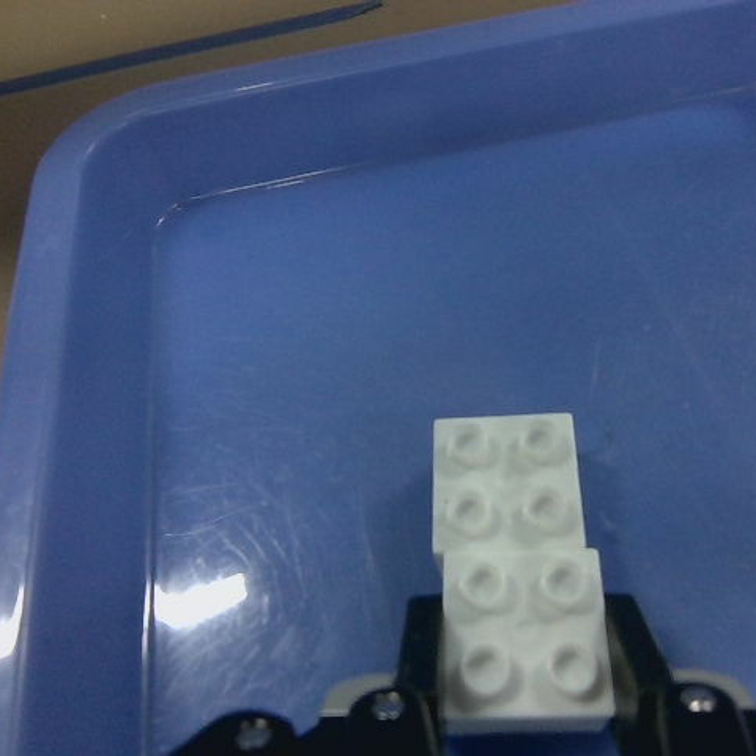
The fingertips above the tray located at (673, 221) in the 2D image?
no
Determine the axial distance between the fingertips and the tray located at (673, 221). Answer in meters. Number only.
0.072
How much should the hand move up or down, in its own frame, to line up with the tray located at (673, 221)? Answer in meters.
0.100 up
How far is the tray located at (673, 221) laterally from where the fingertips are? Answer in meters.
0.051 right
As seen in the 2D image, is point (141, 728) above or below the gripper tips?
below
